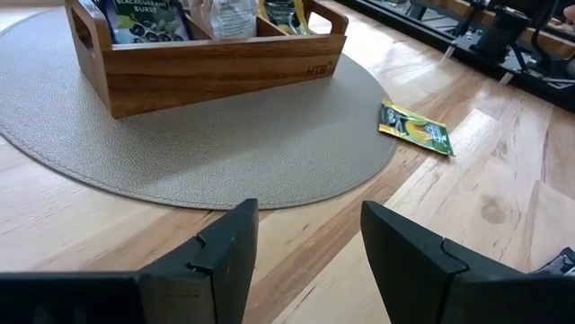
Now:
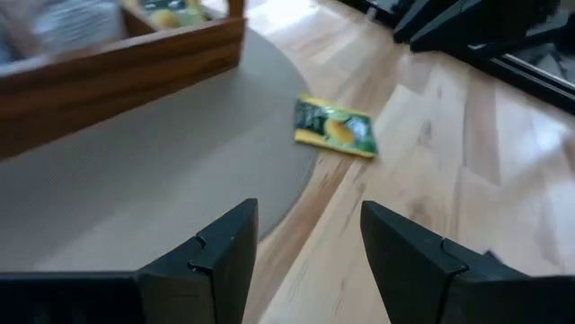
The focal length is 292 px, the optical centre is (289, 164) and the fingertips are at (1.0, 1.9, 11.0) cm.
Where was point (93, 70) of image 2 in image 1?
[240, 54]
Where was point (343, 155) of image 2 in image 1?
[420, 150]
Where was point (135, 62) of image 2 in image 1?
[265, 54]
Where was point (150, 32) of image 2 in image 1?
[278, 35]
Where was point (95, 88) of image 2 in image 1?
[237, 68]
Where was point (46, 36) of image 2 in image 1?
[215, 30]
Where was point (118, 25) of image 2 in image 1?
[254, 31]
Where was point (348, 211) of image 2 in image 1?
[422, 192]
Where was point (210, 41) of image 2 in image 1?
[318, 49]
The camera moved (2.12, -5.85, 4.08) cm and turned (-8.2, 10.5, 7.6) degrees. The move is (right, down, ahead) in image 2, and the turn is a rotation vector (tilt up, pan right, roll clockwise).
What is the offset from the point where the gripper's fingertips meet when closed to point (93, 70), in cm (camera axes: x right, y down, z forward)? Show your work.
Same point in image 1: (240, 54)
Lens distortion: small
With the camera's turn undone = (240, 54) rotated by (8.2, -10.5, -7.6) degrees = (158, 8)
Disparity in x = 158 − 93 = 65 px
Pixels from centre = 158 − 289 = -131 px
Depth = (focal length × move right − pixels from centre × move ahead) / disparity = (292 × 2.12 − (-131) × 4.08) / 65 = (619.04 − (-534.48)) / 65 = 1153.52 / 65 = 17.7 cm
Right of the camera ≈ -12.0 cm
Down from the camera ≈ -5.8 cm
Offset = (right, down, depth) − fingertips = (-12.0, -5.8, 17.7) − (1.0, 1.9, 11.0) = (-13.0, -7.7, 6.7) cm
Between the fingers? no
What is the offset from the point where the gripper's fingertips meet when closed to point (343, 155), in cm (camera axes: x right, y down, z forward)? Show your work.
Same point in image 1: (420, 150)
Lens distortion: small
With the camera's turn undone = (420, 150) rotated by (8.2, -10.5, -7.6) degrees = (356, 97)
Disparity in y = 97 − 155 = -58 px
Pixels from centre = 97 − 164 = -67 px
Depth = (focal length × move down − pixels from centre × move ahead) / disparity = (292 × (-5.85) − (-67) × 4.08) / (-58) = (-1708.2 − (-273.36)) / (-58) = -1434.84 / (-58) = 24.7 cm
Right of the camera = (x − centre x) × depth / focal length = (343 − 289) × 24.7 / 292 = 4.6 cm
Down from the camera = (y − centre y) × depth / focal length = (155 − 164) × 24.7 / 292 = -0.8 cm
Offset = (right, down, depth) − fingertips = (4.6, -0.8, 24.7) − (1.0, 1.9, 11.0) = (3.6, -2.7, 13.7) cm
Between the fingers? no
